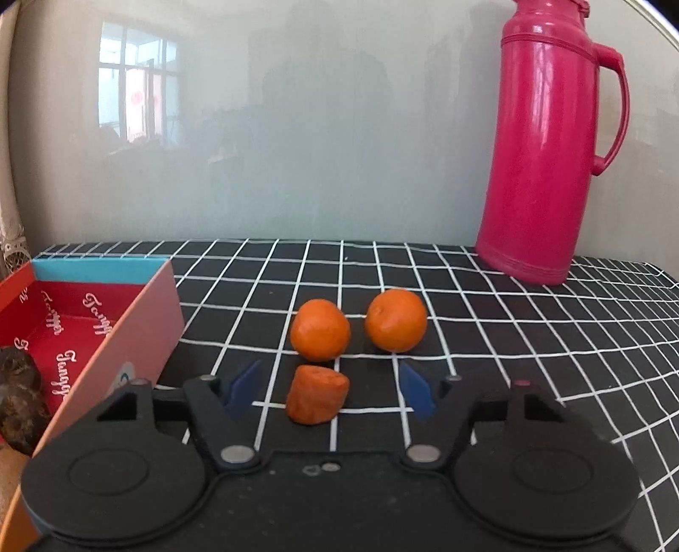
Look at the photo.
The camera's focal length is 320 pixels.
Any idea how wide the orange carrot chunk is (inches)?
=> 1
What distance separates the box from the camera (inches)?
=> 8
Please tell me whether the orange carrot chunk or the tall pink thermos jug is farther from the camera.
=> tall pink thermos jug
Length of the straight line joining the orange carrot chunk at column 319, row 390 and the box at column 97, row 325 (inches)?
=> 8
